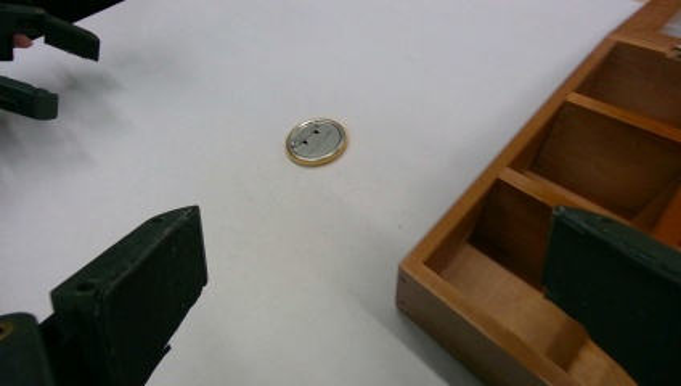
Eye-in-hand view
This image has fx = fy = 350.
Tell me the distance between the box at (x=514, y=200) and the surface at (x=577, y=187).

7.5 cm

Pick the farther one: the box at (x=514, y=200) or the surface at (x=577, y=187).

The surface at (x=577, y=187)

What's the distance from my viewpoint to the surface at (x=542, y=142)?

19.0 cm

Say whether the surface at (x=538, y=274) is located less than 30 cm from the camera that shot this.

Yes

